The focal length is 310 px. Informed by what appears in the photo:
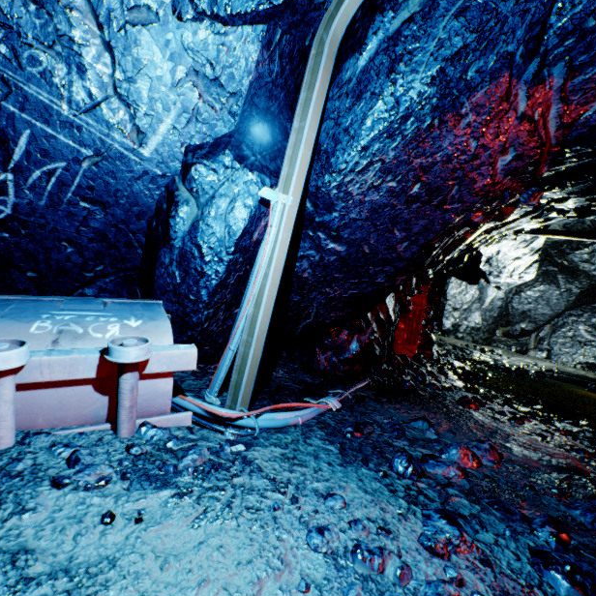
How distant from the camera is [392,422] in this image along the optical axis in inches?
126

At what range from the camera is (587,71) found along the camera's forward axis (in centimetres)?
221

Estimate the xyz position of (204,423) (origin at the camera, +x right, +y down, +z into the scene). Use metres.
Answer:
(-0.73, 0.99, 2.45)

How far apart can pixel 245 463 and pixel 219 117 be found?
9.47 feet

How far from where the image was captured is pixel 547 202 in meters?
4.65

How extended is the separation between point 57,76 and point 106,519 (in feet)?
9.79

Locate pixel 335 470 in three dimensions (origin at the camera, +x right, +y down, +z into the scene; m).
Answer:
(0.26, 1.22, 2.19)

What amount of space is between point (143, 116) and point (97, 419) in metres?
2.46

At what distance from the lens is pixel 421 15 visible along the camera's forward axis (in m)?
2.13

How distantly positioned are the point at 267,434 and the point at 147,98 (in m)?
2.96

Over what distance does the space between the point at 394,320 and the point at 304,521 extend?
4759mm

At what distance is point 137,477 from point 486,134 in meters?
3.50

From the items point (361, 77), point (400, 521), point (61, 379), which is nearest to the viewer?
point (400, 521)

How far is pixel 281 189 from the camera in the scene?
2.65 metres

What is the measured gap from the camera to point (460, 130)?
8.15 ft

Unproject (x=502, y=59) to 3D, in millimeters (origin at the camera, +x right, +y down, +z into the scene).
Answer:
(1423, -1658, 2129)

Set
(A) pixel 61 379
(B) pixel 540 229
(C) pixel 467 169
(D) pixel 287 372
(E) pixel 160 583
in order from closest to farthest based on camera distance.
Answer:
(E) pixel 160 583
(A) pixel 61 379
(C) pixel 467 169
(D) pixel 287 372
(B) pixel 540 229

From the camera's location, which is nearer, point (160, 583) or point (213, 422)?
point (160, 583)

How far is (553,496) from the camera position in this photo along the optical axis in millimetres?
2409

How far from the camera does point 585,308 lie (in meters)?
13.9

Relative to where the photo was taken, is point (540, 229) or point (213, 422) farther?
point (540, 229)

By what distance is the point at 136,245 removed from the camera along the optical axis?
10.9 ft

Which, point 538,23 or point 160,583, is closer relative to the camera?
point 160,583
